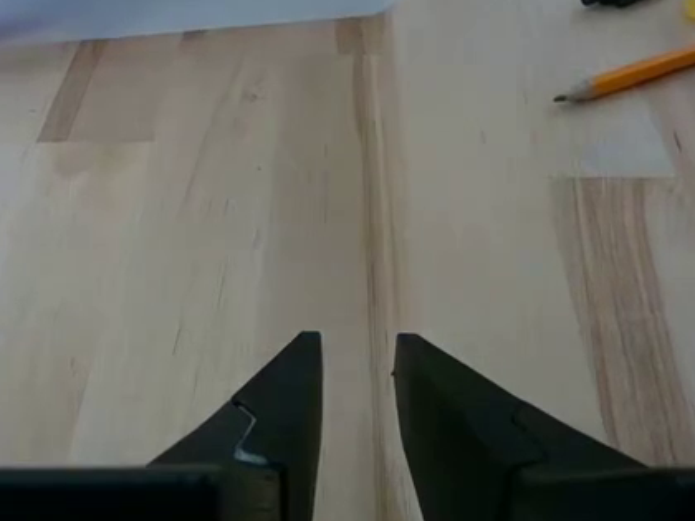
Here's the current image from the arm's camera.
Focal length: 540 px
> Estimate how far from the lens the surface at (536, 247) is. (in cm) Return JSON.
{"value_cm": 16.8}
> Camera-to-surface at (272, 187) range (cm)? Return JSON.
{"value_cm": 17.9}
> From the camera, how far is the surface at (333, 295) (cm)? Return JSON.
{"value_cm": 15.8}
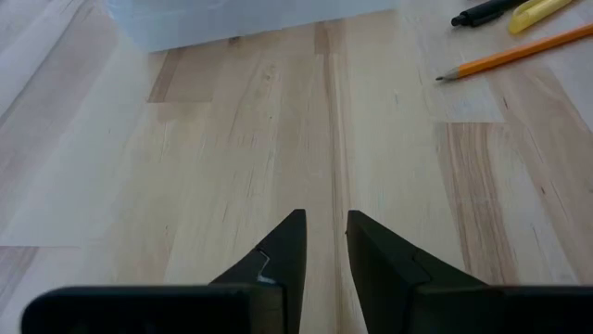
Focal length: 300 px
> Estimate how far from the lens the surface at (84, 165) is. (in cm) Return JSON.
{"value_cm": 17.2}
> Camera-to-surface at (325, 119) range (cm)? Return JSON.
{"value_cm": 18.3}
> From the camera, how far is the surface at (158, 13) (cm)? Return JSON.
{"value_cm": 20.5}
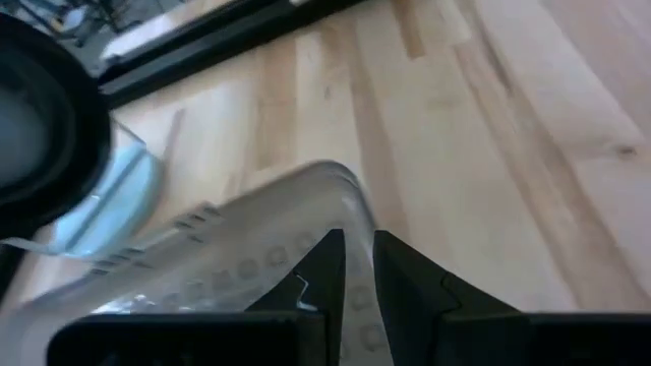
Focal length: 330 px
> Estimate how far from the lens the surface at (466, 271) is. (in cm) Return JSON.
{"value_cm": 14.9}
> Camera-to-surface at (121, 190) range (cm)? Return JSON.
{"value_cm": 26.6}
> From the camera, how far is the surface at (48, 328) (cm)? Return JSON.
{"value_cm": 20.3}
